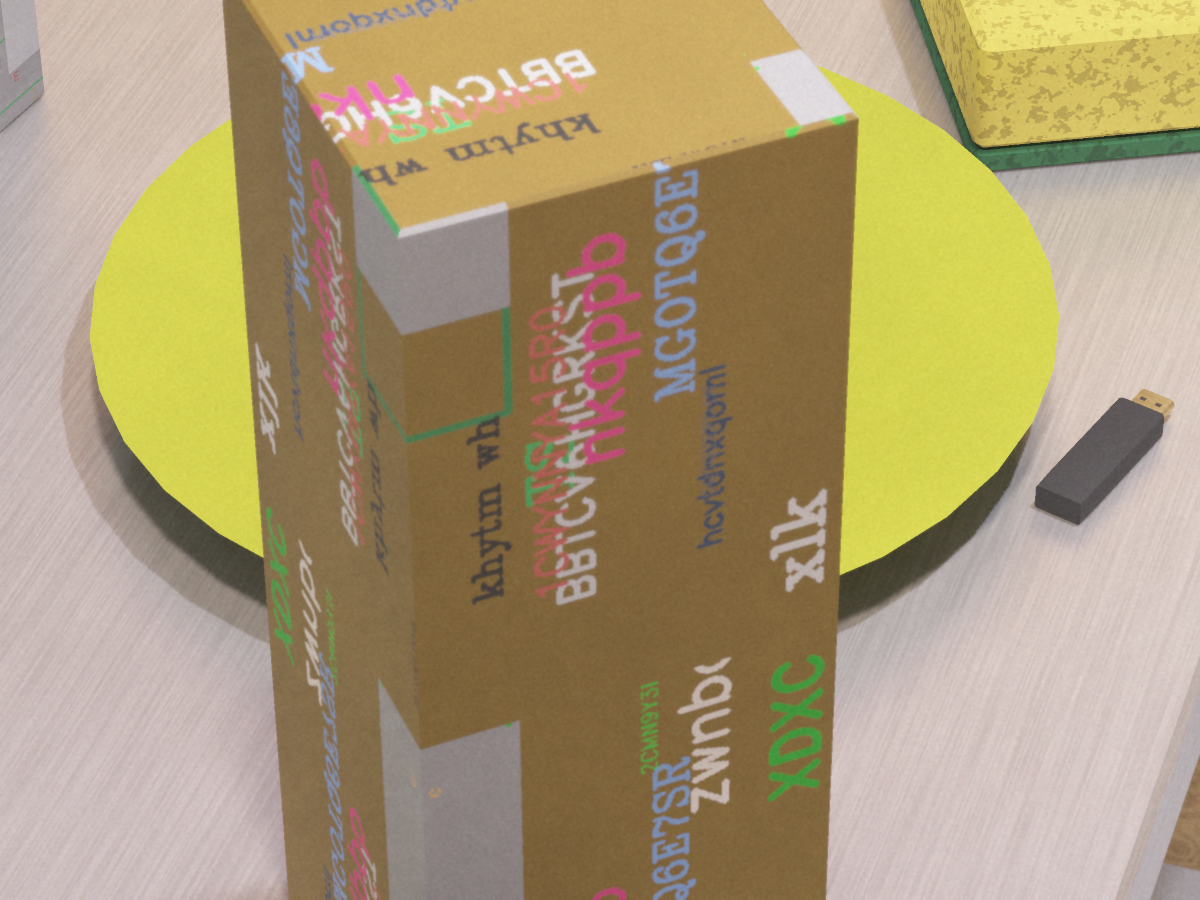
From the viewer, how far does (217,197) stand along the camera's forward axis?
938mm

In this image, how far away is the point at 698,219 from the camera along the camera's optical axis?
625 mm

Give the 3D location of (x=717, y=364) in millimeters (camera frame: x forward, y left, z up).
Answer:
(645, -18, 13)

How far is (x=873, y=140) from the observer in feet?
3.124

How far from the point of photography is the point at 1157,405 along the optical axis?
2.944 ft

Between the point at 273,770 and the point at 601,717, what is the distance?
6.07 inches

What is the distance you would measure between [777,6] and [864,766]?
25.9 centimetres

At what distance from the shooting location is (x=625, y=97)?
62.9 cm

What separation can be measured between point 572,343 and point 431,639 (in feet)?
0.183

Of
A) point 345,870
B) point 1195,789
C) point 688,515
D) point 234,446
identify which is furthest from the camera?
point 1195,789

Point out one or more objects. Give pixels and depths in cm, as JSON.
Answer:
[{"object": "plug", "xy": [1103, 456], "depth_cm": 88.2}]

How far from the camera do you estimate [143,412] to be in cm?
87.8

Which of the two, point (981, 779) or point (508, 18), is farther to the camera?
point (981, 779)

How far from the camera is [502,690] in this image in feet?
2.193

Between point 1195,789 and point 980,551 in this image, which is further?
point 1195,789

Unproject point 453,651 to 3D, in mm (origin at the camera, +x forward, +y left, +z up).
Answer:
(659, 23, -31)

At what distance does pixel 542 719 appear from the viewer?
676 mm

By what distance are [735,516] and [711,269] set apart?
0.165 feet
